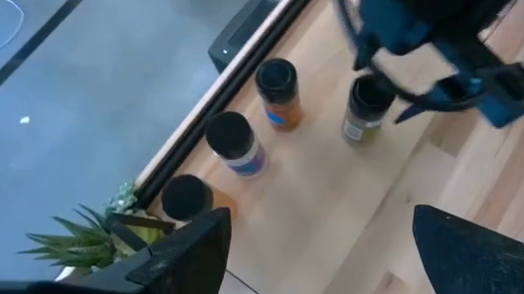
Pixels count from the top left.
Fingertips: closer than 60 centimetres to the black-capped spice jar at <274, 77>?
Yes.
